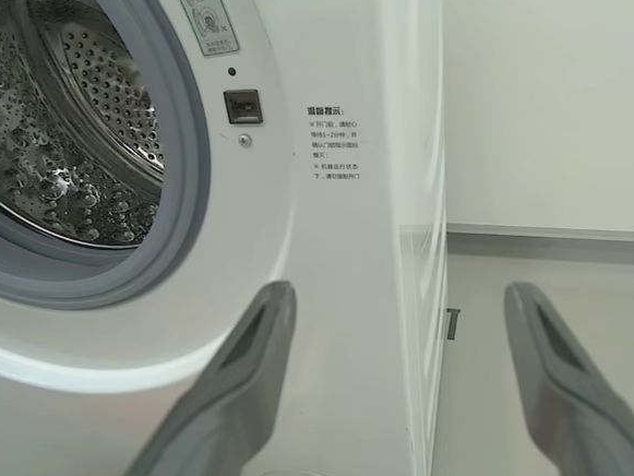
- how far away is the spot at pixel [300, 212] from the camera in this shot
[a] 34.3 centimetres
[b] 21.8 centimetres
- [a] 34.3 centimetres
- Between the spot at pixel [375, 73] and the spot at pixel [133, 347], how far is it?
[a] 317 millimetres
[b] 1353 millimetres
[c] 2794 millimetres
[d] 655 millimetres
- [a] 317 millimetres
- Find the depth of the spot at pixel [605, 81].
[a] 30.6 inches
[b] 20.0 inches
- [a] 30.6 inches
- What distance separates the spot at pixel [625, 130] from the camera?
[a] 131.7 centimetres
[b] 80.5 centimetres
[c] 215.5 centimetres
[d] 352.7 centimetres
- [b] 80.5 centimetres
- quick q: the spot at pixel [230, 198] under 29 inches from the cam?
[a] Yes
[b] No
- [a] Yes
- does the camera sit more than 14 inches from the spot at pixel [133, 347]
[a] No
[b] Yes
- [b] Yes
